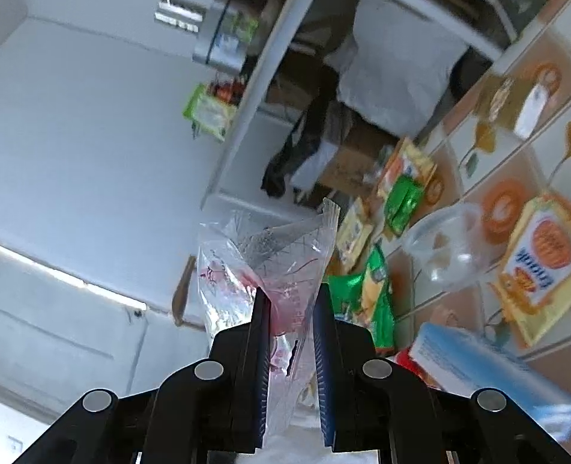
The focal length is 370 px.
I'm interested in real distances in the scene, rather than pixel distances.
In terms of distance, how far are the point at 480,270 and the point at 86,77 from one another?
255.7cm

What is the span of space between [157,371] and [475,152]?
6.584 ft

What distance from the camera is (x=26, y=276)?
179.5 centimetres

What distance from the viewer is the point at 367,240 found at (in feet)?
1.841

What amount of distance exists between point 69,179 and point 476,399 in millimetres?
2195

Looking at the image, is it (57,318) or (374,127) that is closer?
(374,127)

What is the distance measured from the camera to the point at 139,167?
78.95 inches

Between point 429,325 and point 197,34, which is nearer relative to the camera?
point 429,325

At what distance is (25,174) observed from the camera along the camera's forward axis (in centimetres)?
173.4

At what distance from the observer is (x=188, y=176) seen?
208.9 centimetres

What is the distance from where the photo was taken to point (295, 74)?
71.82 inches

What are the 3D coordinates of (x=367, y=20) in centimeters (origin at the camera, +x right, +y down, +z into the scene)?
(30.4, -78.2, 119.4)

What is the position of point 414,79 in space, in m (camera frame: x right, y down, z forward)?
(0.494, -0.579, 1.272)

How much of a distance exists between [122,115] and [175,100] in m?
0.367

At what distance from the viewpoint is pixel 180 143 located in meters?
2.147

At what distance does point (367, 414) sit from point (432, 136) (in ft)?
1.516

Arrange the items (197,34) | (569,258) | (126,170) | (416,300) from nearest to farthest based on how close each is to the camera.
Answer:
(569,258) → (416,300) → (197,34) → (126,170)

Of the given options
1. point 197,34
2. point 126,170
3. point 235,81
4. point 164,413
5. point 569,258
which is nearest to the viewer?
point 164,413

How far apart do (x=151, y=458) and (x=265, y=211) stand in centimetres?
151.4

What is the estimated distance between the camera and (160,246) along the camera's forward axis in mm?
1905

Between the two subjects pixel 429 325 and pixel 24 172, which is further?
pixel 24 172

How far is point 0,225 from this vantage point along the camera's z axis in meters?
1.601

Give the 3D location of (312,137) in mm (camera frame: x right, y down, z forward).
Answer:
(98, -343, 1316)
